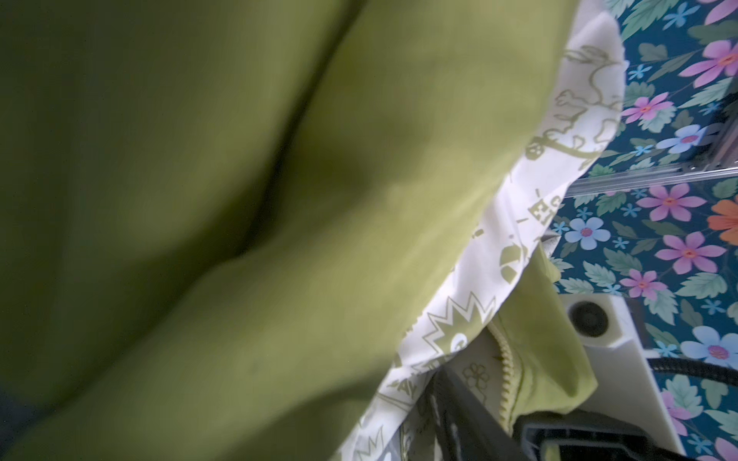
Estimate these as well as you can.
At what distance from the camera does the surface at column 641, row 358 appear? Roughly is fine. I'd estimate 0.14 metres.
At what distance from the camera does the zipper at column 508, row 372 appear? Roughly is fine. I'd estimate 0.12 metres.
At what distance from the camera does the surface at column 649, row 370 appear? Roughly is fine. I'd estimate 0.14 metres.
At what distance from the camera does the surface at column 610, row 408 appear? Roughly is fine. I'd estimate 0.15 metres.
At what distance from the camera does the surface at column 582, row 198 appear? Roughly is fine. I'd estimate 0.73 metres.
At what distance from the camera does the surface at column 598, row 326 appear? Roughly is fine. I'd estimate 0.16 metres.
